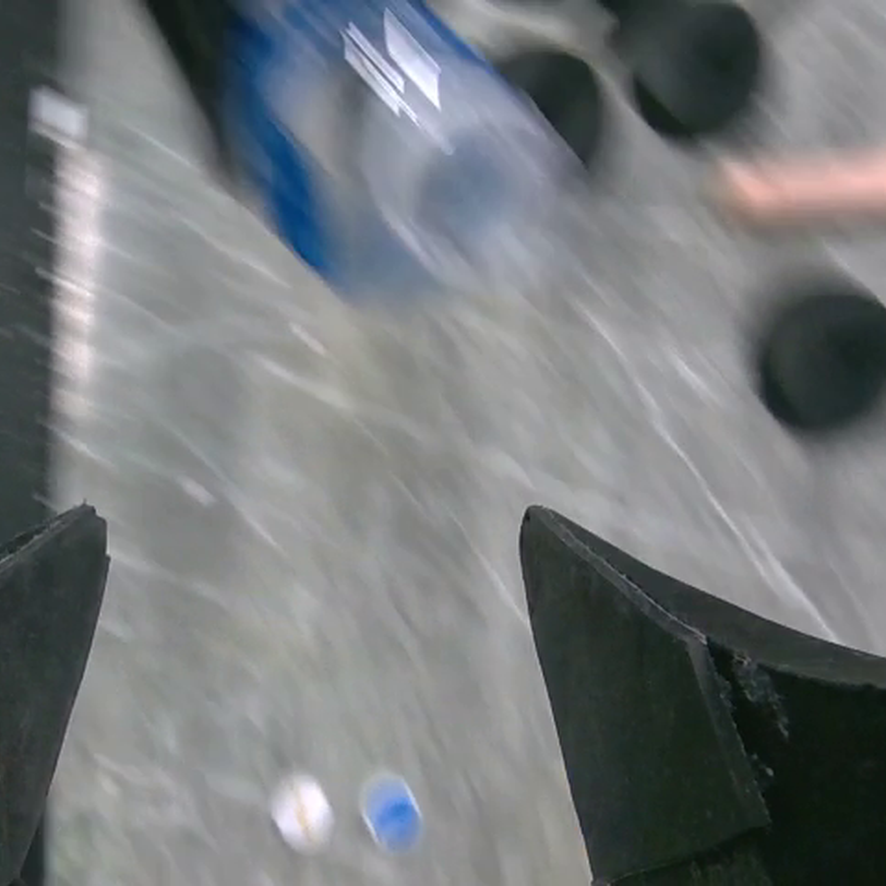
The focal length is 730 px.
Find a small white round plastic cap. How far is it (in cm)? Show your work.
Position in the image: (299, 807)
Edge pixels: (285, 778), (319, 848)
Size in the image = √((319 - 285)² + (848 - 778)²) = 78 px
Actual size ≈ 4.1 cm
Depth = focal length · actual size / size in the image = 730 · 4.1 / 78 = 38.4 cm
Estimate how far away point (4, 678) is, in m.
0.107
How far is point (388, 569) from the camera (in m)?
0.403
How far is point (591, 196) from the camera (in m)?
0.452
